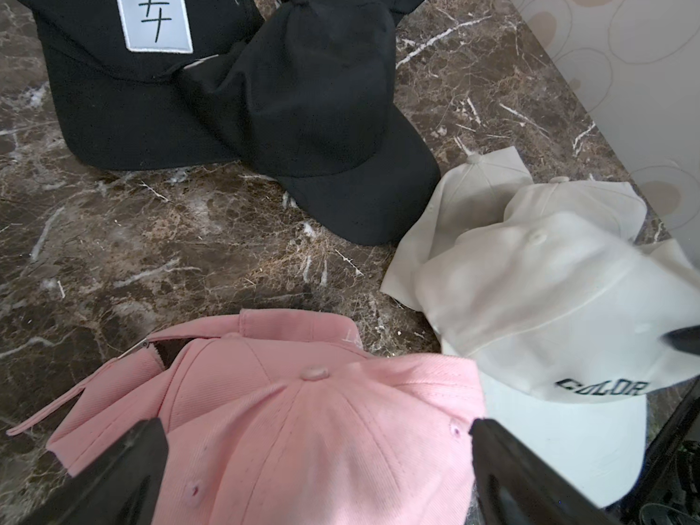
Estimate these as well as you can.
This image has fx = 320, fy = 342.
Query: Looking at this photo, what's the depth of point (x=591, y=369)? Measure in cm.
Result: It's about 21 cm away.
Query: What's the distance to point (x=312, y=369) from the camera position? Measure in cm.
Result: Somewhere near 15 cm.
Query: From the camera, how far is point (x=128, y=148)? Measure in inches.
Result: It's roughly 9 in from the lens.
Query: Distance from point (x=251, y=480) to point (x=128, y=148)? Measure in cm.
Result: It's about 23 cm.
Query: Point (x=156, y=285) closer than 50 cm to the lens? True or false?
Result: true
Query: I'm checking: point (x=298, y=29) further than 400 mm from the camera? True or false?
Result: false
